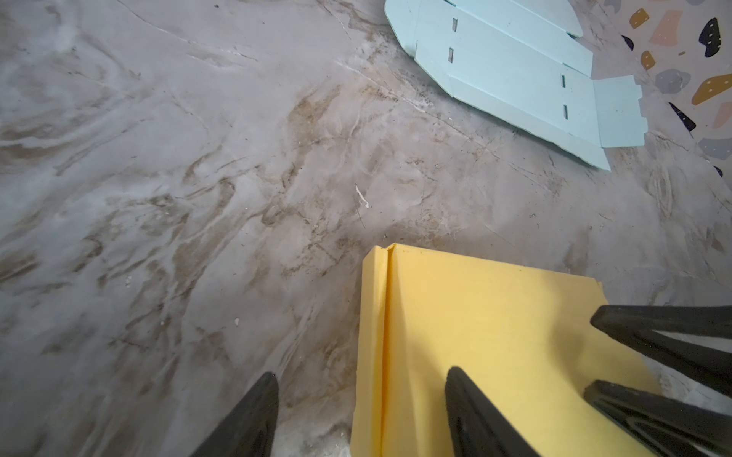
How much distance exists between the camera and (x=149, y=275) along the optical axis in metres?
0.141

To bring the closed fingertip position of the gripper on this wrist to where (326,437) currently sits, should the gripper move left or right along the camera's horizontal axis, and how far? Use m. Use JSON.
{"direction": "left", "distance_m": 0.019}

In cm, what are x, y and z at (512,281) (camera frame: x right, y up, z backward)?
(8.3, -2.1, -14.0)

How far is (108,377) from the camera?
0.125 meters

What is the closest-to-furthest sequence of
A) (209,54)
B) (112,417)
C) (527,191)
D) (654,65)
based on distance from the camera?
(112,417) → (209,54) → (527,191) → (654,65)

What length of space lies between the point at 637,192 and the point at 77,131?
487mm

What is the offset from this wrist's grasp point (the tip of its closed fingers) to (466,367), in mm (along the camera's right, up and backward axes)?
(44, 2, -12)

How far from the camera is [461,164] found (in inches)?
8.82

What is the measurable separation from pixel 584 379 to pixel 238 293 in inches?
7.14

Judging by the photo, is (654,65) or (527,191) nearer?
(527,191)

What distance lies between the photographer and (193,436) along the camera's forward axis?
0.419 ft

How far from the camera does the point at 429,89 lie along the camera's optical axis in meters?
0.240

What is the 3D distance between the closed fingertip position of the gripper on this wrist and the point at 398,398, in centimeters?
1.8

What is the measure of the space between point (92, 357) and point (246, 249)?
0.084m

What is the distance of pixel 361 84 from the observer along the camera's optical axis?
0.219 metres

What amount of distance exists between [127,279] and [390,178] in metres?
0.173

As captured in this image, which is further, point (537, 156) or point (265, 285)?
point (537, 156)

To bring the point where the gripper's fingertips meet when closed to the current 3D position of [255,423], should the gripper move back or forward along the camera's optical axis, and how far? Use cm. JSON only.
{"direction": "back", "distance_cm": 2.0}

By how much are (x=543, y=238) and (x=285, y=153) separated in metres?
0.226

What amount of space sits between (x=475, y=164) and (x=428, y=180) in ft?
0.177

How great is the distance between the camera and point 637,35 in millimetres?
416

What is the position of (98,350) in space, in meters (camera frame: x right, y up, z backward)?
(-0.130, -0.051, -0.127)

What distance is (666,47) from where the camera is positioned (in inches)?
15.59

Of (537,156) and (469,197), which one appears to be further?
(537,156)

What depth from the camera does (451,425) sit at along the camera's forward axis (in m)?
0.088

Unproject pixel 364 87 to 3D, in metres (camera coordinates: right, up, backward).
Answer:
(0.003, 0.122, -0.219)

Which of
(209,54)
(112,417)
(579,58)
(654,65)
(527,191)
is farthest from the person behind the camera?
(654,65)
